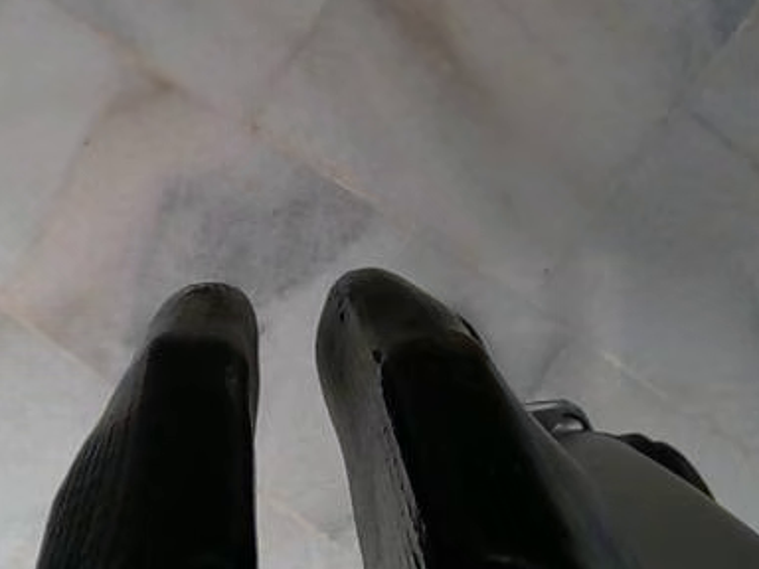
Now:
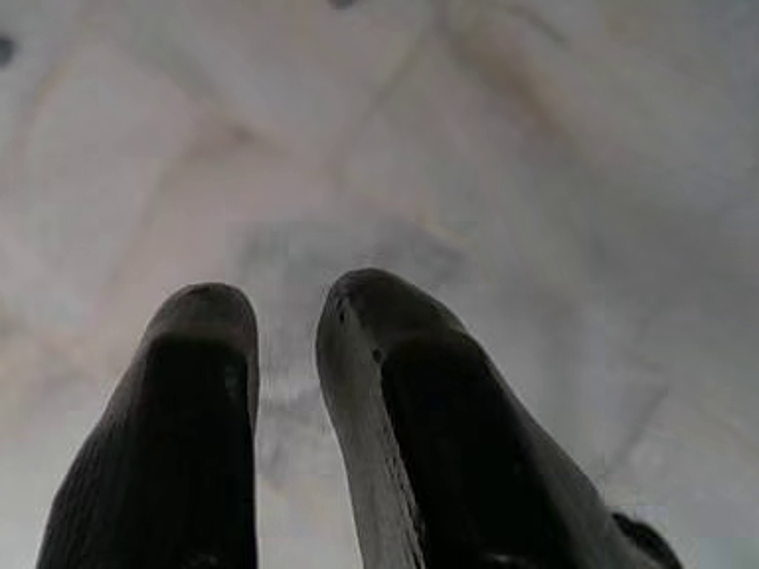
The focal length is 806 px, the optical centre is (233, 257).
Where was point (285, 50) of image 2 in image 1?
[208, 0]
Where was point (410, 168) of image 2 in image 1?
[322, 120]
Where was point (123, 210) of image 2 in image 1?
[48, 161]
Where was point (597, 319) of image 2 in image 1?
[500, 269]
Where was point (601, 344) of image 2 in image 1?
[502, 294]
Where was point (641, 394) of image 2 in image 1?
[538, 343]
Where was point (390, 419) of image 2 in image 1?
on the gripper
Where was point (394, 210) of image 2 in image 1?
[305, 161]
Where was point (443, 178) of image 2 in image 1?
[355, 130]
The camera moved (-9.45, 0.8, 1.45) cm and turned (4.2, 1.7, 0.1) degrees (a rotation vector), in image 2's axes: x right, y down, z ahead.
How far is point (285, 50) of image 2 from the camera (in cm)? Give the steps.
Match in image 1: (208, 0)
Lens distortion: small
Without the rotation = (208, 0) rotated by (-4.2, -1.7, -0.1) degrees = (184, 63)
Shift in x = 184 - 285 = -101 px
Pixels from centre = 184 - 233 = -49 px
Depth = (focal length * move right - pixels from centre * move ahead) / shift = (806 * (-9.45) - (-49) * 1.45) / (-101) = (-7616.7 - (-71.05)) / (-101) = -7545.65 / (-101) = 74.7 cm
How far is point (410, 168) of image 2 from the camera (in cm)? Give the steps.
Match in image 1: (322, 120)
Lens distortion: small
Without the rotation = (322, 120) rotated by (-4.2, -1.7, -0.1) degrees = (297, 180)
Shift in x = 297 - 410 = -113 px
Pixels from centre = 297 - 233 = 64 px
Depth = (focal length * move right - pixels from centre * move ahead) / shift = (806 * (-9.45) - 64 * 1.45) / (-113) = (-7616.7 - 92.8) / (-113) = -7709.5 / (-113) = 68.2 cm
